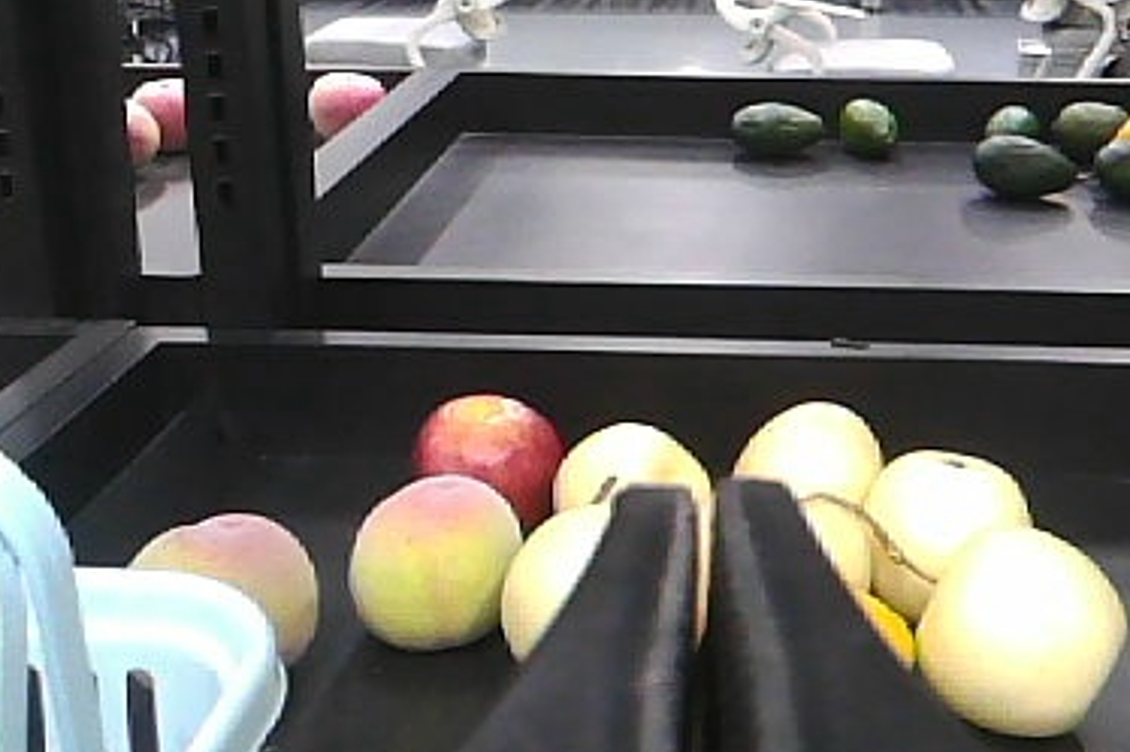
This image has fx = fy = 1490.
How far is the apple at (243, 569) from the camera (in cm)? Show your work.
Actual span: about 7.1 cm
Opposite edges: (177, 528), (318, 615)
Apparent span = sqrt((318 - 177)^2 + (615 - 528)^2) = 166 px
Distance = focal length * actual span / apparent span = 1490 * 7.1 / 166 = 63.7 cm
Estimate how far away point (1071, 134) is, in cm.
151.2
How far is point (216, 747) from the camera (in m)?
0.345
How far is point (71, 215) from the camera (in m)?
0.908
